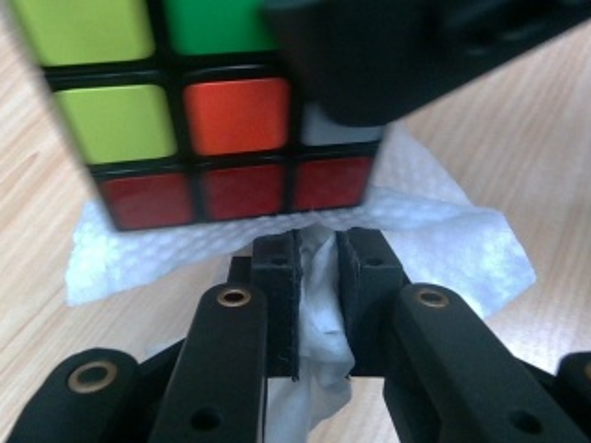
Estimate the camera's range to the surface at [470, 34]. Reply in plain English. Roughly 1.9 in from the viewpoint.
Say the depth of the crumpled white tissue near [434, 240]. Reply in plain English. Its depth is about 3.9 in.
I want the one farther from the camera, the surface at [65, 209] or the surface at [335, 176]. Reply in plain English. My answer is the surface at [65, 209].
How far is the surface at [558, 333] from where the picture was taken? Reply in plain English. 6.6 in from the camera.
Looking at this photo, what's the depth of the surface at [48, 200]? Reply in plain English. The camera is 7.9 in from the surface at [48, 200].
How far does the crumpled white tissue near [434, 240] sit from the surface at [558, 333]? Reply in plain English. Around 4.2 in, point to point.
If you stretched a string from the surface at [48, 200] straight to the surface at [470, 34], how long would it be? Reply in plain English. Roughly 8.5 in.
